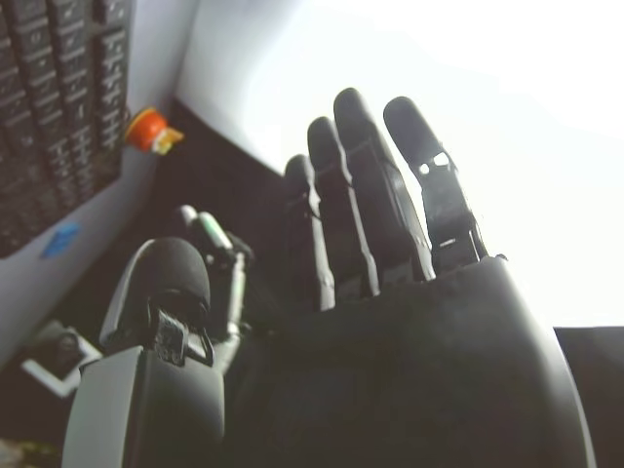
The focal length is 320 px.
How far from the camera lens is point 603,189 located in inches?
15.93

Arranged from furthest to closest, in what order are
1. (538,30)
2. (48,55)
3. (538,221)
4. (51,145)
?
1. (538,221)
2. (538,30)
3. (51,145)
4. (48,55)

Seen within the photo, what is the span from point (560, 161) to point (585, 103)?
7.4 centimetres

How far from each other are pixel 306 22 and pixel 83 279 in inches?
27.34

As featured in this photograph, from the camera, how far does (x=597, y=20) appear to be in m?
0.283

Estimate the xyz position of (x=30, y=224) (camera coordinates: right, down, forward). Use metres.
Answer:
(-0.276, -0.022, 0.286)

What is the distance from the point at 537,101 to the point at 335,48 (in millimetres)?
230

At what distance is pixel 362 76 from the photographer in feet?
1.229

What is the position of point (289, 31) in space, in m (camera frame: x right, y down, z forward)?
(-0.050, -0.241, 0.356)

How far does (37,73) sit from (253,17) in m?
0.254

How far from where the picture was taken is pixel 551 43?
30.5 cm

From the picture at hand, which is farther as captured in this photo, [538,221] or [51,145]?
[538,221]

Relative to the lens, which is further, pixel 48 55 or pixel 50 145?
pixel 50 145

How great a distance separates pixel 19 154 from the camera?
0.670 ft

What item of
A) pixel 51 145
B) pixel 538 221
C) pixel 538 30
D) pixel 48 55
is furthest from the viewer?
pixel 538 221

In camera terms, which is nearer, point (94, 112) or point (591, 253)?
point (94, 112)

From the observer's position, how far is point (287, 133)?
0.461 m

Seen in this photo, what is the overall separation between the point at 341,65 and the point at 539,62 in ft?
0.677

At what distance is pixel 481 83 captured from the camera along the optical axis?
35.0 cm

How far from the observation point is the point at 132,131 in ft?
1.282

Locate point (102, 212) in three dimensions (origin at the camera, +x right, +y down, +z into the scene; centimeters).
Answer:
(-36.8, -5.8, 51.0)

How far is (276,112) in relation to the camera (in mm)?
439
